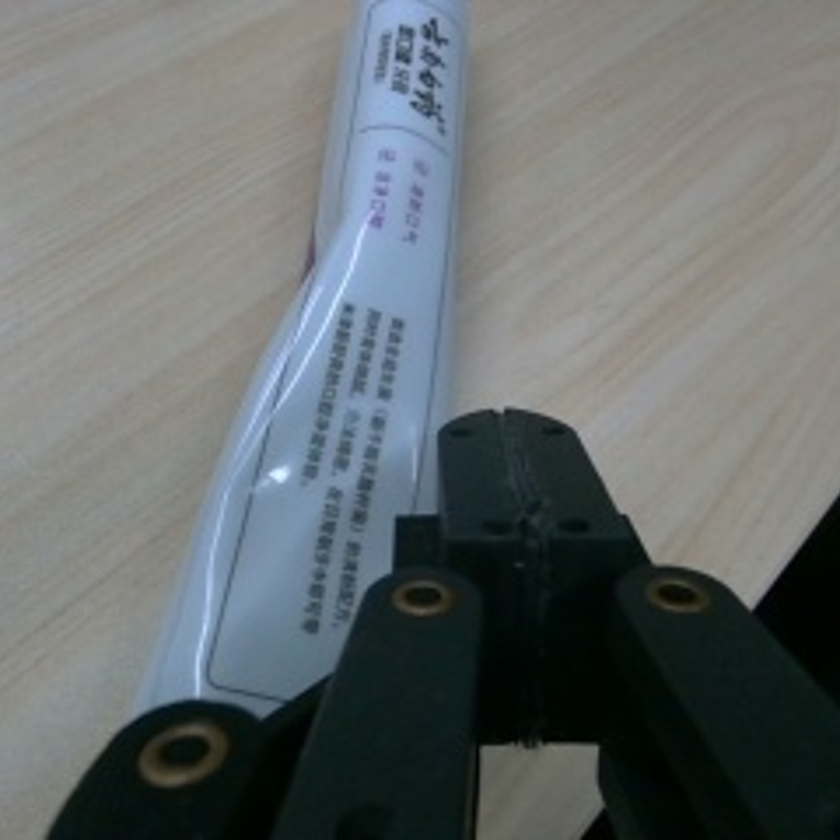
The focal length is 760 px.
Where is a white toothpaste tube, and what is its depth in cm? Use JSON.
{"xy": [323, 470], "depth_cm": 11.4}
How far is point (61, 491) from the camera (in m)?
0.132
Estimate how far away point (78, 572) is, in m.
0.124
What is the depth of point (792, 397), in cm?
15.0
